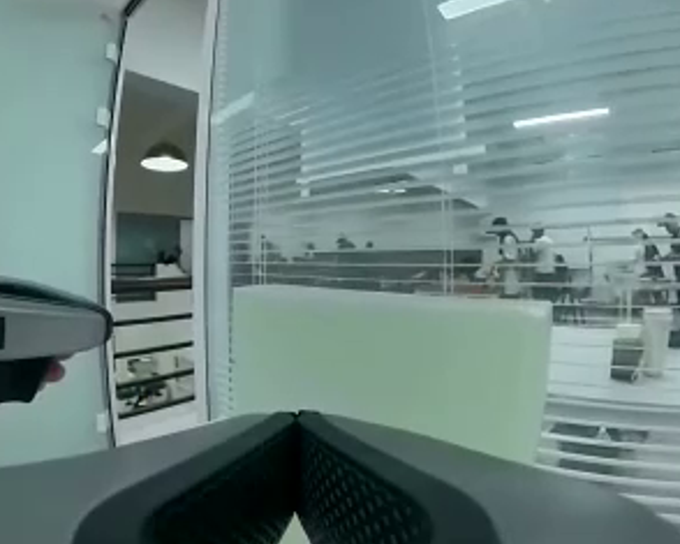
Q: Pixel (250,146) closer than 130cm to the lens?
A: yes
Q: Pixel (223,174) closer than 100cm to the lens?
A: yes
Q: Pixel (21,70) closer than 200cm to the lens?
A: yes
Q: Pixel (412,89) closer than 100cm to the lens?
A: yes
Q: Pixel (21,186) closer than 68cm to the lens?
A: no
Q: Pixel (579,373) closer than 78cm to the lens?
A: yes
